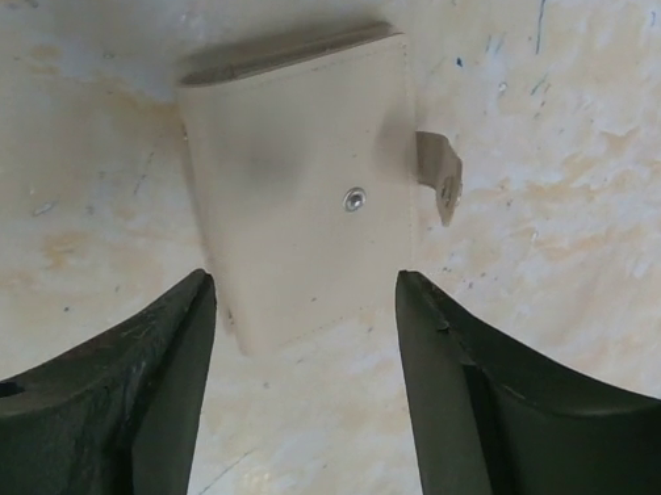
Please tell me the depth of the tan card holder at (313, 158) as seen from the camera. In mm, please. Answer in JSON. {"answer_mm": 193}
